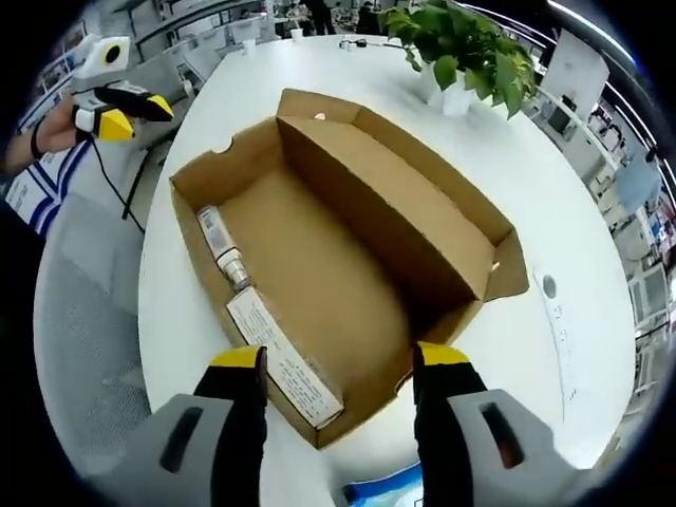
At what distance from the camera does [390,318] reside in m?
0.215

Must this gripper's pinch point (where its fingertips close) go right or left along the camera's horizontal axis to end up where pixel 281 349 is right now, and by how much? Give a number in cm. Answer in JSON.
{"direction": "left", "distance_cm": 5.3}

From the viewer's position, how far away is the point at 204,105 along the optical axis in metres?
0.448

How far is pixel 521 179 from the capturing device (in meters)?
0.329

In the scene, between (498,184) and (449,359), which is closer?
(449,359)

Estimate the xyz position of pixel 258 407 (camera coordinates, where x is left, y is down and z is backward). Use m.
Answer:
(0.032, 0.062, -0.068)

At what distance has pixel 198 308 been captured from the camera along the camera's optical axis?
0.217m

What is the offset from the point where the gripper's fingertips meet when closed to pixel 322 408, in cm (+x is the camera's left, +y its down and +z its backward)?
(2.3, 5.5, 0.1)

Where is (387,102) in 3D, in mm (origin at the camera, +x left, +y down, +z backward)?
(-109, -333, -417)

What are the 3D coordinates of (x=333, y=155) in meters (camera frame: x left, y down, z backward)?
(0.005, -0.088, -0.196)

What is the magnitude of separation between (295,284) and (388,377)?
0.132 meters

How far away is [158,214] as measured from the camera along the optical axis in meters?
0.277

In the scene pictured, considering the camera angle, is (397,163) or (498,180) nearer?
(397,163)

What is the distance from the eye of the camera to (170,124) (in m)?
1.009

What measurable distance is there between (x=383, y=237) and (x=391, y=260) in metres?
0.027

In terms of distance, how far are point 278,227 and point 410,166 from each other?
0.651ft

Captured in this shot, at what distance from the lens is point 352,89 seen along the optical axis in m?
0.449

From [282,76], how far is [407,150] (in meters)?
0.518

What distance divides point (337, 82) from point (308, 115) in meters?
0.330

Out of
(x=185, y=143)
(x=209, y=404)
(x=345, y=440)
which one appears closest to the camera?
(x=209, y=404)

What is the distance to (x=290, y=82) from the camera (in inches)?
18.68

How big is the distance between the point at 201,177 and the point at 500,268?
33.6 centimetres

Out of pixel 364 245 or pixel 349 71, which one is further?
pixel 349 71

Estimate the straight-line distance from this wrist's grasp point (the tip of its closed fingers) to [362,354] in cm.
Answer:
8.6

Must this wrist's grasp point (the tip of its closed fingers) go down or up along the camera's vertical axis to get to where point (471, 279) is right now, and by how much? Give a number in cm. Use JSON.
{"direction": "up", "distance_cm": 3.3}

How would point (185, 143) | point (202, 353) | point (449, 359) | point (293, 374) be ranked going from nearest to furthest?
point (449, 359)
point (293, 374)
point (202, 353)
point (185, 143)

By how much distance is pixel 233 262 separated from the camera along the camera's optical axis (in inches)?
8.39
